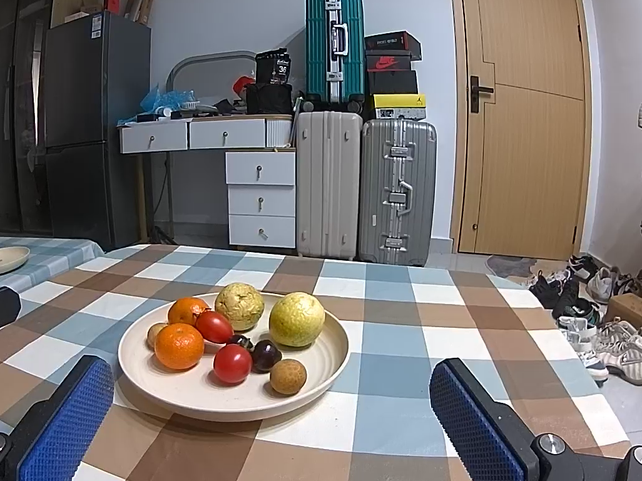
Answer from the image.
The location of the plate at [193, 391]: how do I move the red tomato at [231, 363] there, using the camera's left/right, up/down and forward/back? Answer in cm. left 3.1 cm; down 2.4 cm; back 0.3 cm
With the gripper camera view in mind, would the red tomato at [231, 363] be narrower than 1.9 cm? no
